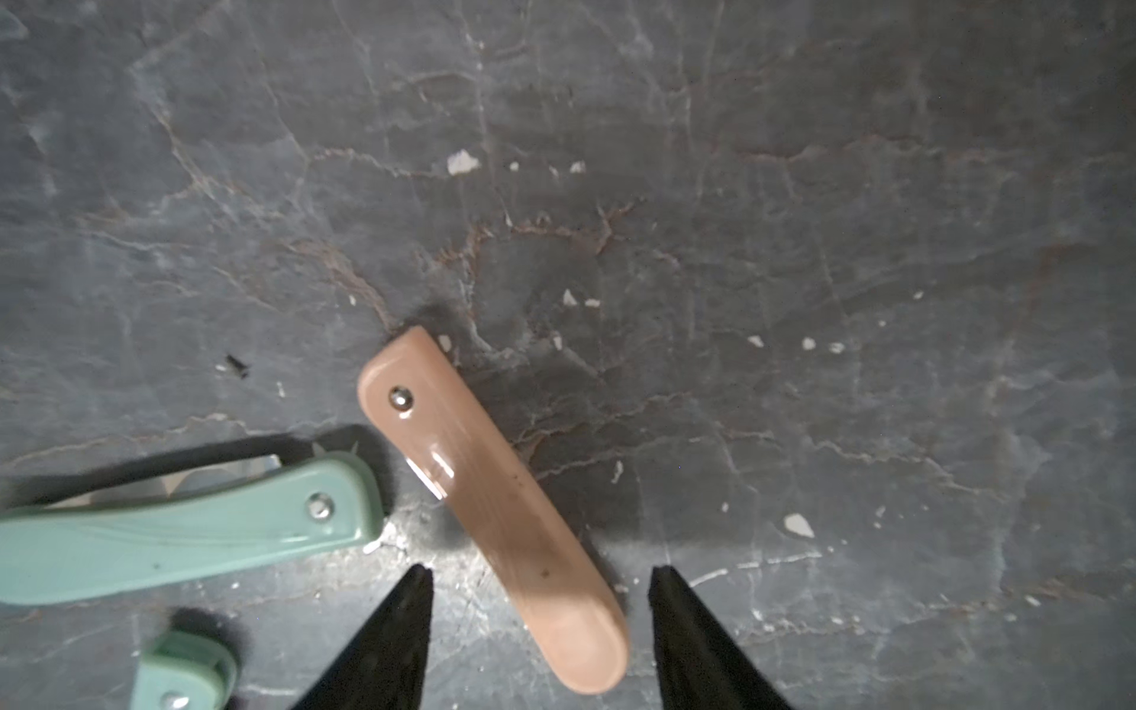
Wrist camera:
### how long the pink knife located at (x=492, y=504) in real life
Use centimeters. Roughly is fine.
About 10 centimeters.

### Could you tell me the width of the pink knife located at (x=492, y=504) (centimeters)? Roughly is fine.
About 2 centimeters.

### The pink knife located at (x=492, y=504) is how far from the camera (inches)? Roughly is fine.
About 4 inches.

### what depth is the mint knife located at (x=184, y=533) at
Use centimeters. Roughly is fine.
About 9 centimeters.

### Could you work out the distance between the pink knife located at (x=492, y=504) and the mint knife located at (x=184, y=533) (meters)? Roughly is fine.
About 0.07 meters.

